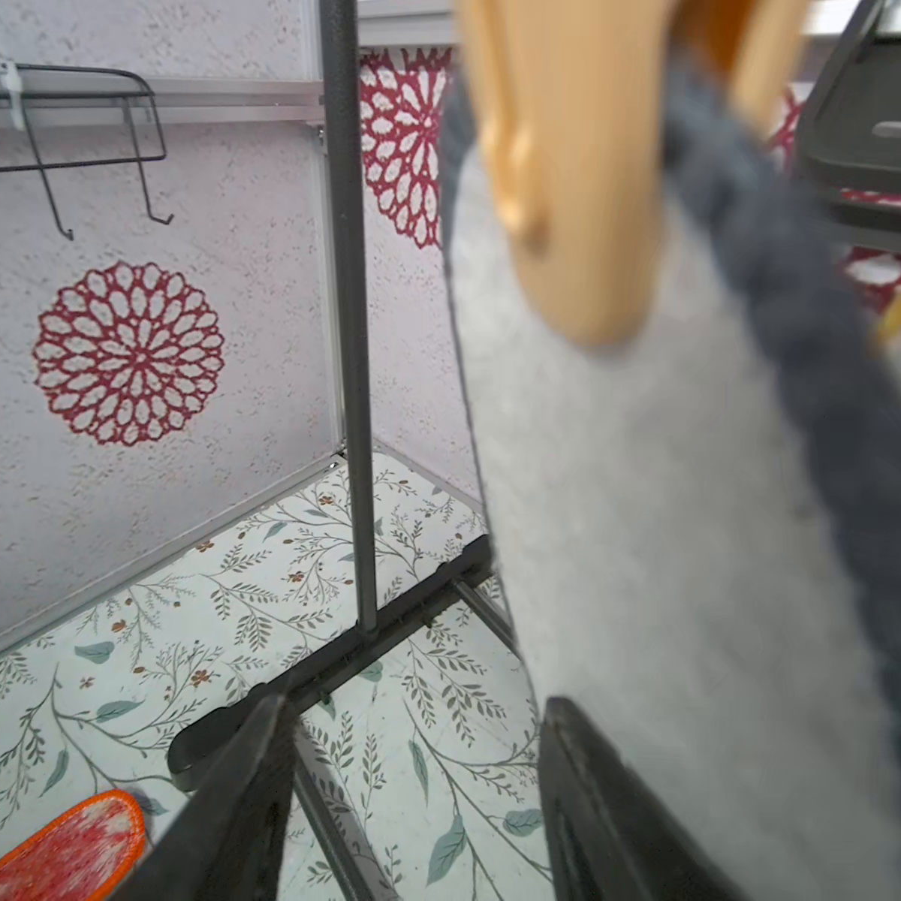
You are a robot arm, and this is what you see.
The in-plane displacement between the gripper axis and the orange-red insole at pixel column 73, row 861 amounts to 0.207 m left and 0.257 m down.
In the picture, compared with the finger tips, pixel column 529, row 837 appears lower.
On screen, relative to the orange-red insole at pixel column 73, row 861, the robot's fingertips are higher.
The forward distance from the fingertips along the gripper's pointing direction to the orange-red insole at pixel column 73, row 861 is 0.101 m.
